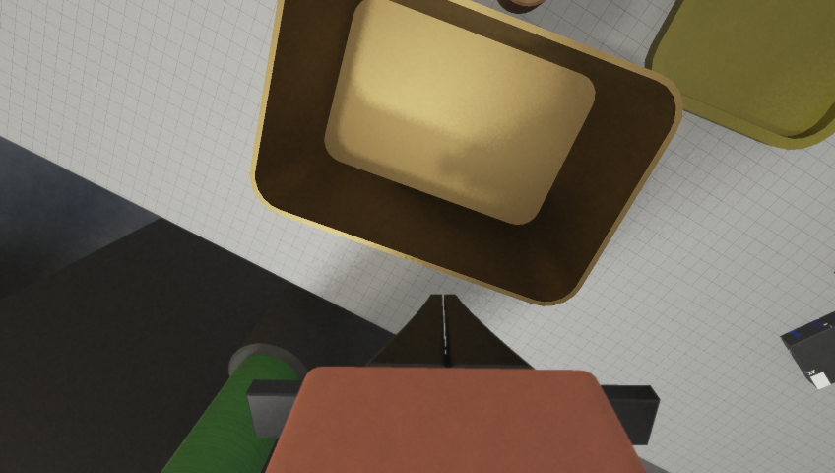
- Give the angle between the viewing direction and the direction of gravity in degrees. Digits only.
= 24
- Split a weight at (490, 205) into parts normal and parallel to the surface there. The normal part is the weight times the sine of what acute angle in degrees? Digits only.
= 90
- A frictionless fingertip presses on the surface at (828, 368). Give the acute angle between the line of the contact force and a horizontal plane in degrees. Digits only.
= 90
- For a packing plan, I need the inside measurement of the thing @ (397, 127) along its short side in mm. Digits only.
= 125
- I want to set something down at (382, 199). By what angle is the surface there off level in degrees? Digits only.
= 90
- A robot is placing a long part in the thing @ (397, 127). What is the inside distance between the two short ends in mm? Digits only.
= 189
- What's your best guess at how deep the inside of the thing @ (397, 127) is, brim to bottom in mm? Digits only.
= 121
